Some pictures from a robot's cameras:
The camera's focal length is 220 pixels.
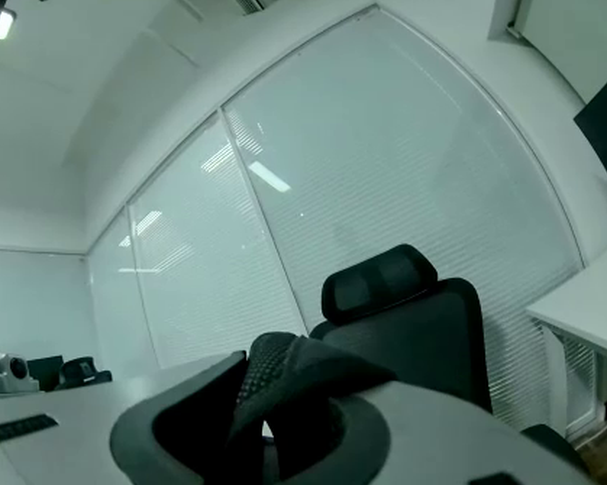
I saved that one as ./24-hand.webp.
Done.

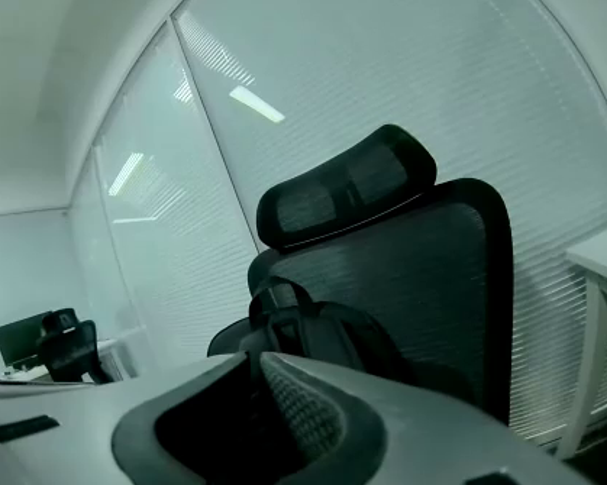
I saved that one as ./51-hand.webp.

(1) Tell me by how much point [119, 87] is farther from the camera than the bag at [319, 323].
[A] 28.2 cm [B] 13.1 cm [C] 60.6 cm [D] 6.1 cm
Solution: C
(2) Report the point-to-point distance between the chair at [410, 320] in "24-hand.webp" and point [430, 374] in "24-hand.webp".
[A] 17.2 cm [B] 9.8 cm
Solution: A
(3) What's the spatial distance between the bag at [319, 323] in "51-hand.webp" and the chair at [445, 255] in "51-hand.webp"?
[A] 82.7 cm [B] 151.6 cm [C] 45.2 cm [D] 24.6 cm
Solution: D
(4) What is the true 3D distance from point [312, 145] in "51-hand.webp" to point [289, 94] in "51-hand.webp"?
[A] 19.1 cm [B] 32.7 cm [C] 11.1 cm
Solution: A
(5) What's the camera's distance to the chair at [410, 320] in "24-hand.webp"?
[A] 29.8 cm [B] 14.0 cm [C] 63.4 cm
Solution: C
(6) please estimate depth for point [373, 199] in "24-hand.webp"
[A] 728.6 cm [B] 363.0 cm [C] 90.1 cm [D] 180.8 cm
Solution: C
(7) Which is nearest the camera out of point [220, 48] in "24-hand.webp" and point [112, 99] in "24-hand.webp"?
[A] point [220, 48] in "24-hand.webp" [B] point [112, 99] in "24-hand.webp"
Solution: A
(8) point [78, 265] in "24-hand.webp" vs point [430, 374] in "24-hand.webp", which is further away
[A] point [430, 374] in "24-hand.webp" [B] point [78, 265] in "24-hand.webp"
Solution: B
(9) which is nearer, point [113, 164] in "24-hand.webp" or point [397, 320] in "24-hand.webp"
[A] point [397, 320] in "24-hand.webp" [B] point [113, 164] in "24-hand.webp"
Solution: A
